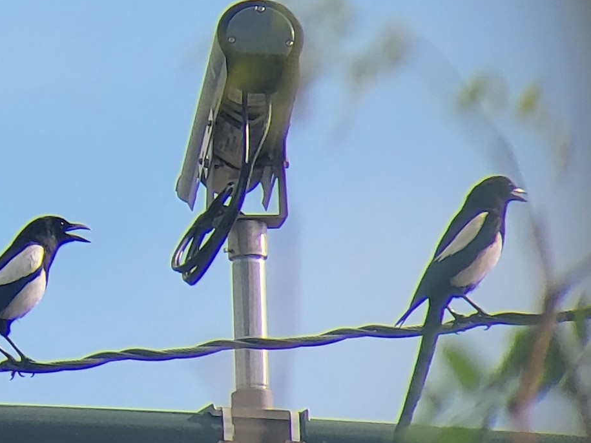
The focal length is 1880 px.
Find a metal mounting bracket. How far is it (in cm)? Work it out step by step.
Position in the image: (261, 434)
Edges: (221, 431), (303, 438)
Span in the image = sqrt((303 - 221)^2 + (438 - 431)^2) = 82 px
Real span: about 10.6 cm
Distance = focal length * real span / span in the image = 1880 * 10.6 / 82 = 243.0 cm
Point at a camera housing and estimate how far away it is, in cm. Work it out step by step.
Position in the image: (239, 127)
Edges: (192, 283), (272, 1)
Span in the image = sqrt((272 - 192)^2 + (283 - 1)^2) = 293 px
Real span: about 38.9 cm
Distance = focal length * real span / span in the image = 1880 * 38.9 / 293 = 249.6 cm
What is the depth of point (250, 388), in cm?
247.1
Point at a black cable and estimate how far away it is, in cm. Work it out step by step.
Position in the image: (216, 213)
Edges: (185, 281), (268, 117)
Span in the image = sqrt((268 - 185)^2 + (281 - 117)^2) = 184 px
Real span: about 24.8 cm
Distance = focal length * real span / span in the image = 1880 * 24.8 / 184 = 253.4 cm
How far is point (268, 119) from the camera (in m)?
2.494
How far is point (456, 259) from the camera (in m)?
2.682
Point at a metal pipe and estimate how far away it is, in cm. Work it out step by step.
Position in the image: (250, 312)
Edges: (243, 216), (253, 408)
Span in the image = sqrt((253 - 243)^2 + (408 - 216)^2) = 192 px
Real span: about 25.9 cm
Distance = focal length * real span / span in the image = 1880 * 25.9 / 192 = 253.6 cm
